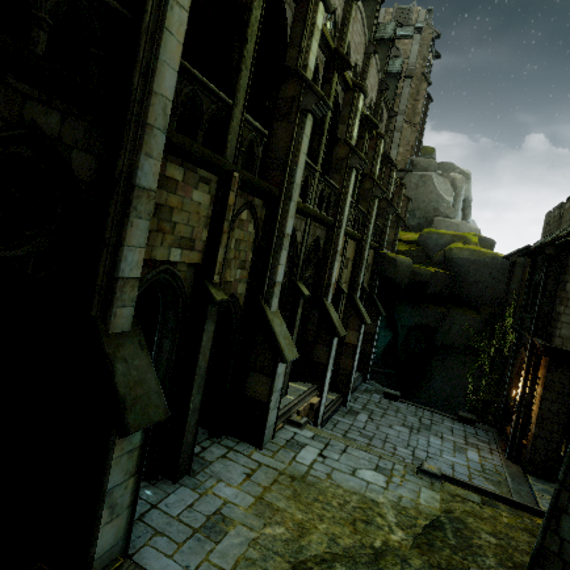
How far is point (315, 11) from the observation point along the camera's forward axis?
10.9 metres

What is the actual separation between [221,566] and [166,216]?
5808 mm

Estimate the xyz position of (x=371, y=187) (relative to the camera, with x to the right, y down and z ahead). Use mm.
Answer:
(4372, -5147, 22209)

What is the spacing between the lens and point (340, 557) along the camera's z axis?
784 cm

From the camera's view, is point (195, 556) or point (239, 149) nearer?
point (195, 556)

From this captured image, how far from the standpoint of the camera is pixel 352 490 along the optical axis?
1042cm

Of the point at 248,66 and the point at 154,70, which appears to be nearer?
the point at 154,70

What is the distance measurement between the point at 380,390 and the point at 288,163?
19.8 meters

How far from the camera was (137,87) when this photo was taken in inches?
215

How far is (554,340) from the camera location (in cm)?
1823

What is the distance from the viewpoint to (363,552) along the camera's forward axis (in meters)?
8.31

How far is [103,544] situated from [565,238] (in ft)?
65.7

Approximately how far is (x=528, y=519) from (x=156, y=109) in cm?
1157

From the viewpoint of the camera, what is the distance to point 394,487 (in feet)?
36.2

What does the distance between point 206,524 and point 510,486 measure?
1442cm

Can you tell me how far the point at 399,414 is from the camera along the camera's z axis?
23.7 m

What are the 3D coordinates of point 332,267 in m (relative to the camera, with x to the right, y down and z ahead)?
(1.82, -0.75, 16.91)

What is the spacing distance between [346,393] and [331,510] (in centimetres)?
1352

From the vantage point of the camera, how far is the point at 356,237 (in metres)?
21.3

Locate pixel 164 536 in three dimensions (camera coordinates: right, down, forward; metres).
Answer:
(-2.08, 4.26, 7.29)

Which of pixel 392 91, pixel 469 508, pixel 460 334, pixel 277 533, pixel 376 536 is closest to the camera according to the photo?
pixel 277 533

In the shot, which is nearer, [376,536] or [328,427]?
[376,536]

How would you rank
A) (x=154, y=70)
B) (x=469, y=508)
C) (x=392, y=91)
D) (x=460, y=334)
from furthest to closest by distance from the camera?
1. (x=392, y=91)
2. (x=460, y=334)
3. (x=469, y=508)
4. (x=154, y=70)
